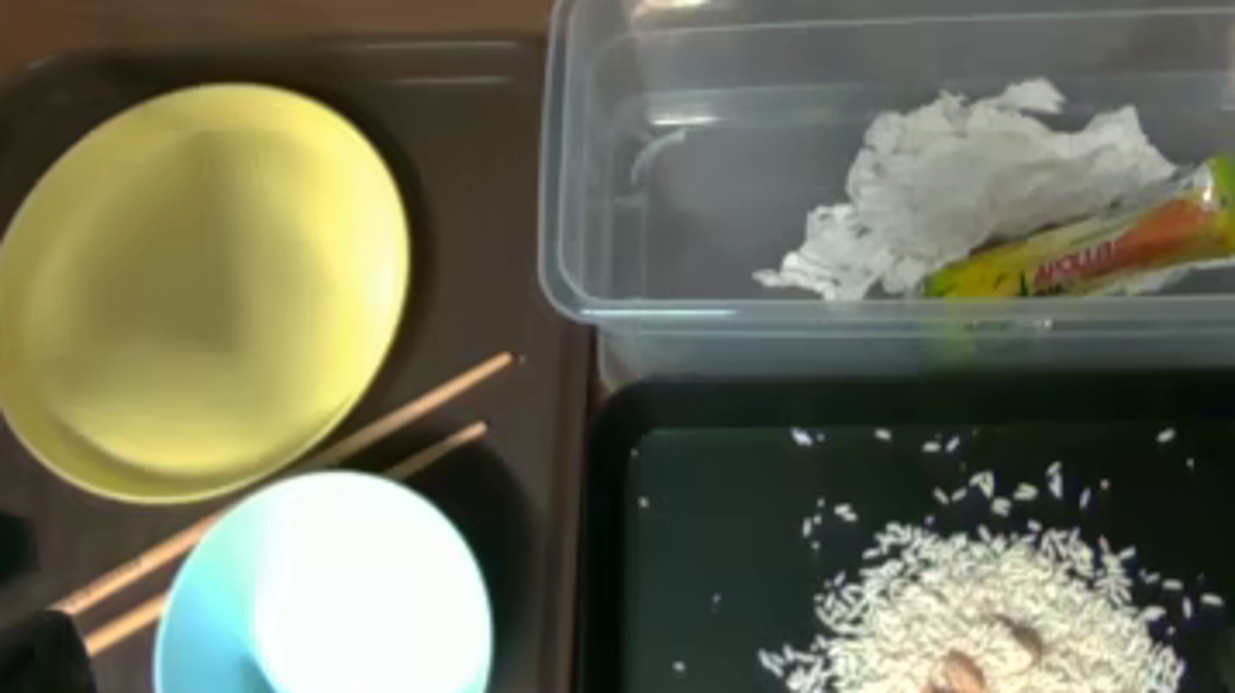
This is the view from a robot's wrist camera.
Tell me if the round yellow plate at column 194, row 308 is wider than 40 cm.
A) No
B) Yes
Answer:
A) No
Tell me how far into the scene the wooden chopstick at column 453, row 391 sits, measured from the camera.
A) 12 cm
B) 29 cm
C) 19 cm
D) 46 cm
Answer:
D) 46 cm
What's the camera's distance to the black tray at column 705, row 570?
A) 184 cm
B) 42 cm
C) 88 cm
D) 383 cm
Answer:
B) 42 cm
